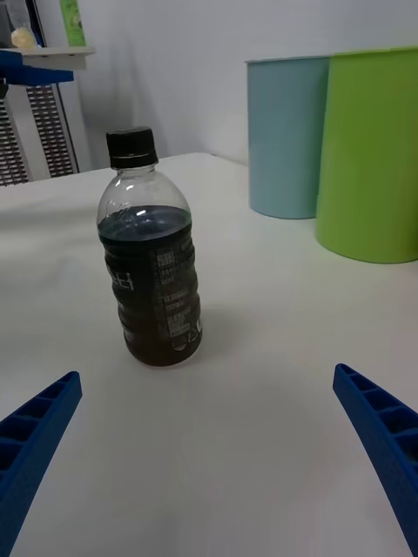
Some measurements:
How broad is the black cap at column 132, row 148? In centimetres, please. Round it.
about 3 centimetres
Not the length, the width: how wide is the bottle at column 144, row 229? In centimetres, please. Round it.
about 6 centimetres
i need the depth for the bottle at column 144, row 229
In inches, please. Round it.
about 9 inches
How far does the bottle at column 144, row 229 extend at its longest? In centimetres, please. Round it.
about 18 centimetres
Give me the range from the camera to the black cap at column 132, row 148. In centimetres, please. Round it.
about 21 centimetres
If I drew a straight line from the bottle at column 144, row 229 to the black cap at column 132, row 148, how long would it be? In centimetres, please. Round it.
about 5 centimetres
